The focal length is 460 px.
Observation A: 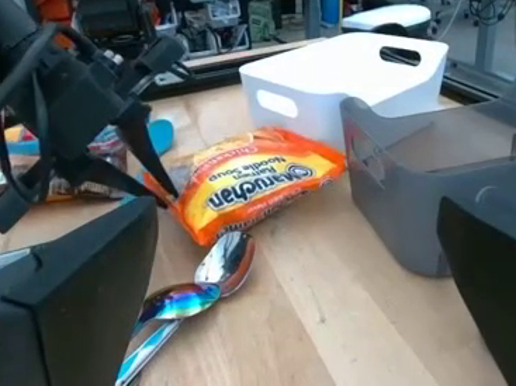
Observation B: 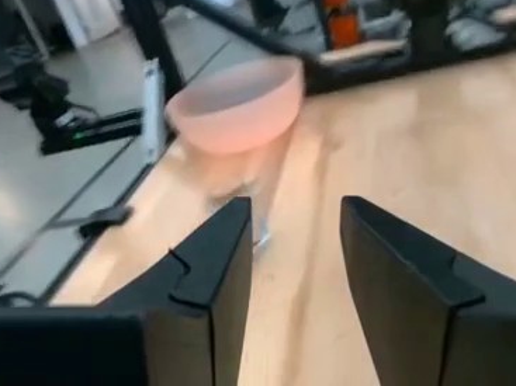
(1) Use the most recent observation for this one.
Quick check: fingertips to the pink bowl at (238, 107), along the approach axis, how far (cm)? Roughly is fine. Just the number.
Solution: 38
